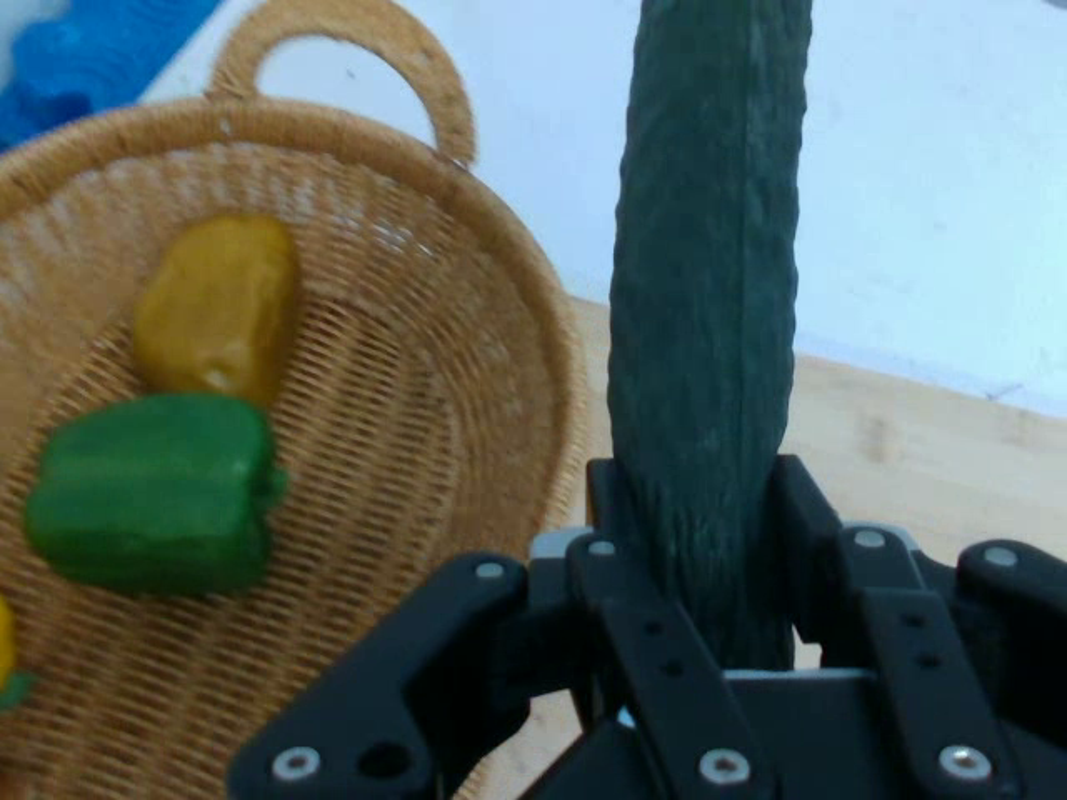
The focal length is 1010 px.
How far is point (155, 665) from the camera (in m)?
0.38
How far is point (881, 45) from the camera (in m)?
0.56
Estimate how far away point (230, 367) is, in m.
0.38
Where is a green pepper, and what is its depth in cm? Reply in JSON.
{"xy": [157, 490], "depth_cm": 33.9}
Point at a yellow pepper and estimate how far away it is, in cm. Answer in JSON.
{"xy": [217, 320], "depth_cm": 38.3}
